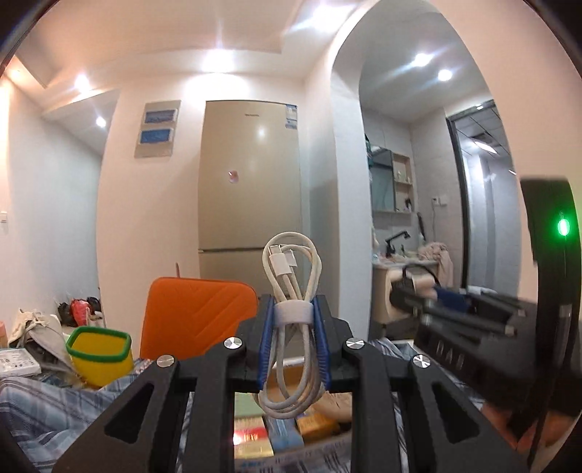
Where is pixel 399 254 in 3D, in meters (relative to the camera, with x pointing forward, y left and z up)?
(1.862, -1.000, -0.109)

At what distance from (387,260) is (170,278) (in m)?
1.484

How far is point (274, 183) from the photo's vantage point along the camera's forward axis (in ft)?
3.568

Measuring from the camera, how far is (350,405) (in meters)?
0.242

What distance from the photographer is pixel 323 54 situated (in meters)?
1.250

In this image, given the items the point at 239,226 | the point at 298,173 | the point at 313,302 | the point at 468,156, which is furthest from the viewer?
the point at 468,156

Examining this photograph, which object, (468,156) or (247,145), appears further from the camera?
(468,156)

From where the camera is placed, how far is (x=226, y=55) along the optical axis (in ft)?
4.098

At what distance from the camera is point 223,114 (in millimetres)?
1000

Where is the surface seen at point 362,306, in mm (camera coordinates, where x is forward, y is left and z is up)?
(1326, -462, -401)

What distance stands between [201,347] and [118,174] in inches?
59.89

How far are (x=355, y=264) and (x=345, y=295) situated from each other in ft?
0.659

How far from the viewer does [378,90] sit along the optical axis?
1.576 meters

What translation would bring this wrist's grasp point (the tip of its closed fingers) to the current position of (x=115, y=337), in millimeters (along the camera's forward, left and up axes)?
(187, 351, -155)

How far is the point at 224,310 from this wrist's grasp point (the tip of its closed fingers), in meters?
0.430

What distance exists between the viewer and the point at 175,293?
21.00 inches

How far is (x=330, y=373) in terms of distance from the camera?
68mm

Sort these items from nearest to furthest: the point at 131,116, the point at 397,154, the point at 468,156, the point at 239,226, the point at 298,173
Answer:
the point at 239,226 < the point at 298,173 < the point at 131,116 < the point at 397,154 < the point at 468,156

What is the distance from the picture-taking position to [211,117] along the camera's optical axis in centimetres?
98.3

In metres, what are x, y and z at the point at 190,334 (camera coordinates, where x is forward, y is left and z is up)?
(0.504, 0.260, -0.239)

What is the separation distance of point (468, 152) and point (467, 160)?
5.08 inches

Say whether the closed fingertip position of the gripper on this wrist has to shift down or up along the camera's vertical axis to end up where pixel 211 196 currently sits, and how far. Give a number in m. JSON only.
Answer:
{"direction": "up", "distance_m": 0.254}

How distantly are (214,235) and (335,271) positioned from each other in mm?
737

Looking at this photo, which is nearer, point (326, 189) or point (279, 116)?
point (279, 116)

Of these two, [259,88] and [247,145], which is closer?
[247,145]

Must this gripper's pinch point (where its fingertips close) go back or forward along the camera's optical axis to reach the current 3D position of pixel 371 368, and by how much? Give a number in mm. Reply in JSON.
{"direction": "back", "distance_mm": 67}

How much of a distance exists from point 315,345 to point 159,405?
78mm
